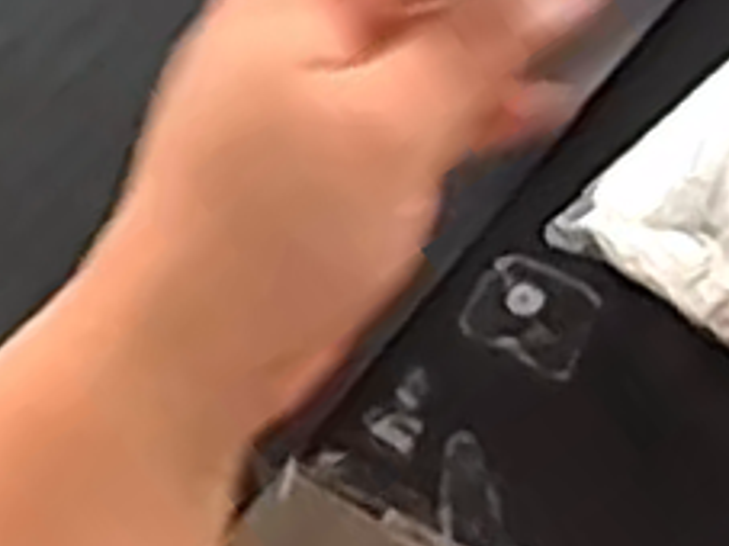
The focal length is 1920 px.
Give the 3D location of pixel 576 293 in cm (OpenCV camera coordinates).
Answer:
(7.4, 0.7, 66.8)

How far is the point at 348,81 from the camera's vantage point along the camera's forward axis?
405 mm

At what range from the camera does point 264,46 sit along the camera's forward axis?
0.414m

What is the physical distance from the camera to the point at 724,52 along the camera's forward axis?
0.706 meters

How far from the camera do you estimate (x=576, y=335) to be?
66.7 centimetres

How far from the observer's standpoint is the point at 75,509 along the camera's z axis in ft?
1.295

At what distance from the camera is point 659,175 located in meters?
0.654

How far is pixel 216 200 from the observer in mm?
397

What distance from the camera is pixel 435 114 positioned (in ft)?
1.366

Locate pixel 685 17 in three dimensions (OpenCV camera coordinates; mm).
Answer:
(120, -96, 710)

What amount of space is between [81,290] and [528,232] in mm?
302

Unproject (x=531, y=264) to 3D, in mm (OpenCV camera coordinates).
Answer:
(59, -3, 671)

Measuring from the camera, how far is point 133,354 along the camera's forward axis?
39.8 cm
